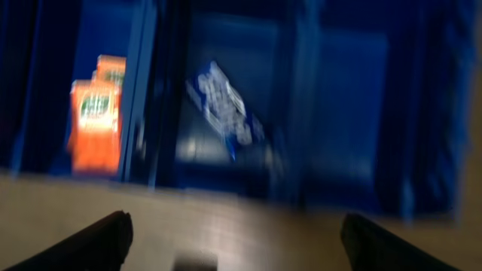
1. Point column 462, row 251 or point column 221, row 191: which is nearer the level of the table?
Point column 462, row 251
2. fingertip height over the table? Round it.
Around 13 cm
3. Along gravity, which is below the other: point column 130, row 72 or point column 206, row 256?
Point column 206, row 256
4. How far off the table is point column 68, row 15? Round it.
Around 4 cm
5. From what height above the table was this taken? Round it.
Around 23 cm
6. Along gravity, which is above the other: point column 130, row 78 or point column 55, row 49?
Point column 130, row 78
